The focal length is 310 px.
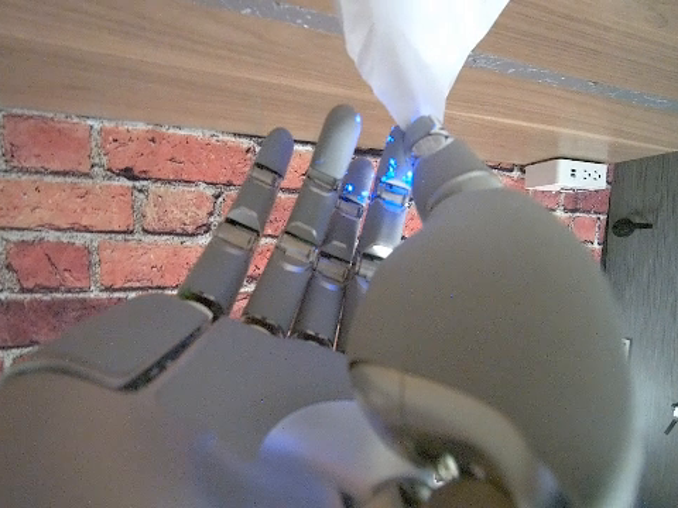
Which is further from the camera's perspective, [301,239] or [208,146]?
[208,146]

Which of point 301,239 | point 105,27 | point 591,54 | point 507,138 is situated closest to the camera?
point 301,239

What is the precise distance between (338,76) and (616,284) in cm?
202.0

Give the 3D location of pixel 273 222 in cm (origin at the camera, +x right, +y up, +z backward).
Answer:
(-10.0, 4.5, -48.2)

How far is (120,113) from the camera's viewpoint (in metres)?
0.383

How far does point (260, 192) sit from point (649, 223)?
2.093 meters

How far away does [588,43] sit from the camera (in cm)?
24.8

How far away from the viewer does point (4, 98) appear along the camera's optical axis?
0.337 metres

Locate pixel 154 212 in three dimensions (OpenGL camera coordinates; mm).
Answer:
(-250, 52, -427)

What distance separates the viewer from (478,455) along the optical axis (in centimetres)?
4.6

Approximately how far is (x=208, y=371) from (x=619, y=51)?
0.365 m

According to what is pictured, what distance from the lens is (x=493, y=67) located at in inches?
11.05

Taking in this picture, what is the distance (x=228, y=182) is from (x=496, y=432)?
46.8cm

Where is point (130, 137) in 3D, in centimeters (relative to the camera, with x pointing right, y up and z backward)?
(-27.2, 14.0, -41.4)

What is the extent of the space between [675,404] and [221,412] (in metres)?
2.191

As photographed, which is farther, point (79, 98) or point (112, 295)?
point (112, 295)

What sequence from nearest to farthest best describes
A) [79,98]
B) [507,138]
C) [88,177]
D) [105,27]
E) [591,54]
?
[105,27]
[591,54]
[79,98]
[88,177]
[507,138]

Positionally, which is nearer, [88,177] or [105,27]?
[105,27]

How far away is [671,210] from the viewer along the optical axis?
57.75 inches

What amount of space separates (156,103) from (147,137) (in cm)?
8.3

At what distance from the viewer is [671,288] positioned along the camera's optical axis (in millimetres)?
1464

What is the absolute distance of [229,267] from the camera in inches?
4.05

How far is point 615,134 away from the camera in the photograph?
0.465m
